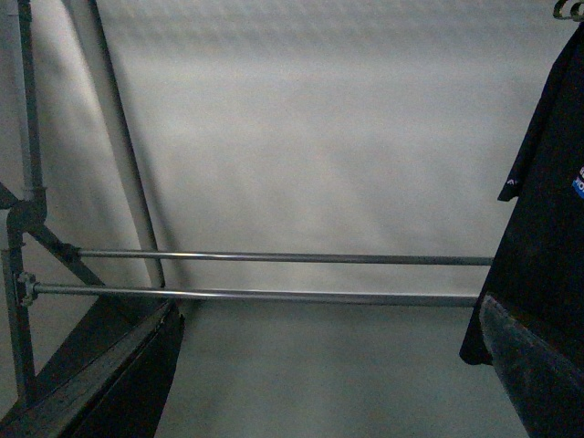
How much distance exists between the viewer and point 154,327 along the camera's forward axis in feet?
0.28

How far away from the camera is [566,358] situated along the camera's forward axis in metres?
0.07

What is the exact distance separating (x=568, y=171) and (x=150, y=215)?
134.0 cm

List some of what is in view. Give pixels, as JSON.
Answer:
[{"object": "hook", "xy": [558, 11]}, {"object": "pale wall", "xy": [319, 137]}]

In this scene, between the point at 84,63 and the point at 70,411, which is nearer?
the point at 70,411

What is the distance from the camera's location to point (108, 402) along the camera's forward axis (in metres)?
0.07

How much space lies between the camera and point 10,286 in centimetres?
92.8

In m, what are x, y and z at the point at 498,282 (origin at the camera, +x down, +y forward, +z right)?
(0.125, 0.762, 0.436)

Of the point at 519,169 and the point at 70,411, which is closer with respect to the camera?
the point at 70,411

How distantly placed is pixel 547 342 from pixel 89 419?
0.09m

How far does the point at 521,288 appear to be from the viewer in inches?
28.02

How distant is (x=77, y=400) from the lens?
6.5 cm

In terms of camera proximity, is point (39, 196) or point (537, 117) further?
point (39, 196)

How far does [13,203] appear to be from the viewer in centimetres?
91.0

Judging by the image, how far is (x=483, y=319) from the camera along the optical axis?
0.10 metres

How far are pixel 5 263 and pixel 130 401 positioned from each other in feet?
3.56

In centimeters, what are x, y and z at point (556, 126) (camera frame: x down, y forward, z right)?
(-16.0, 59.2, 43.4)

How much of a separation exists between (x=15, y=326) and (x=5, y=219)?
29.4cm
